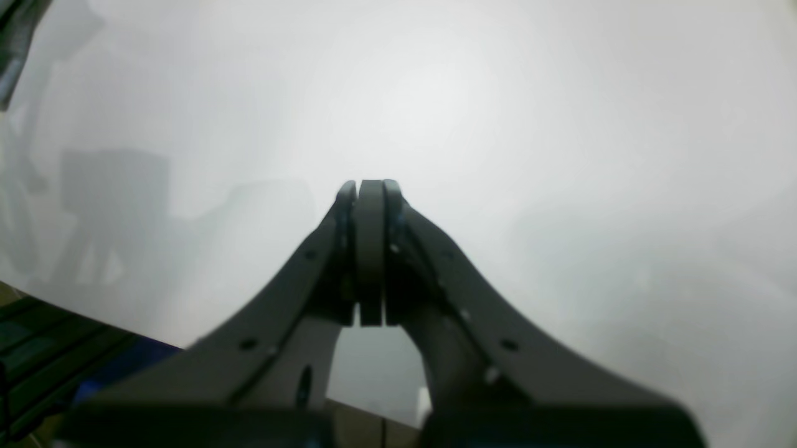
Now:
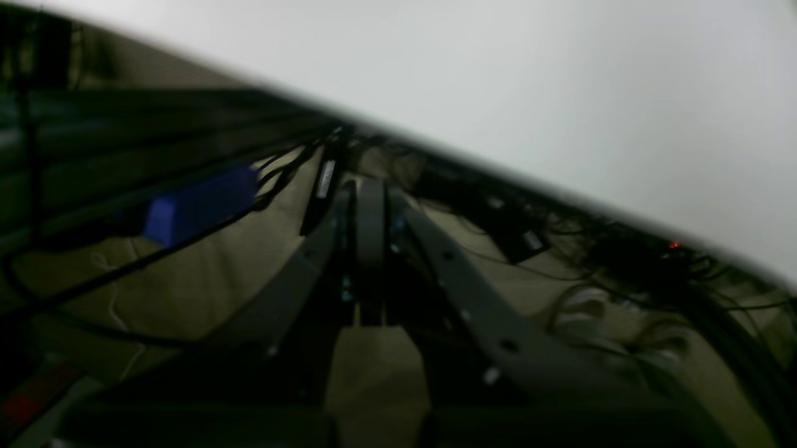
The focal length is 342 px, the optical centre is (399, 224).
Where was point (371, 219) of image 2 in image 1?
on the gripper
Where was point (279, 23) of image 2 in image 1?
[178, 306]
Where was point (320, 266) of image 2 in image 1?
on the gripper
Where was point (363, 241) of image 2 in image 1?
on the gripper
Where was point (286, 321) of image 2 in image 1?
on the gripper
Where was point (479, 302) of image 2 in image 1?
on the gripper
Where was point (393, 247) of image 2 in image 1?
on the gripper
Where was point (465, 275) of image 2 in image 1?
on the gripper
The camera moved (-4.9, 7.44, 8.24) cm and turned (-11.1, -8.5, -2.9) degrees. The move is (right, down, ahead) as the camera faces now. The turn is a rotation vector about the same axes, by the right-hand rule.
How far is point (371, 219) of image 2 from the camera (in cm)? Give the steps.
Match in image 1: it moves with the camera, so can't triangulate
Estimated depth ≈ 9.3 cm
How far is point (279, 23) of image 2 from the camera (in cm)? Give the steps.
Match in image 1: (178, 306)
Lens distortion: small
Without the rotation = (178, 306) rotated by (11.1, 8.5, 2.9) degrees = (246, 226)
Parallax in y = 226 - 23 = 203 px
Pixels from centre = 226 - 224 = 2 px
Depth = (focal length × move down - pixels from centre × move ahead) / parallax = (342 × 7.44 - 2 × 8.24) / 203 = (2544.48 - 16.48) / 203 = 2528 / 203 = 12.5 cm
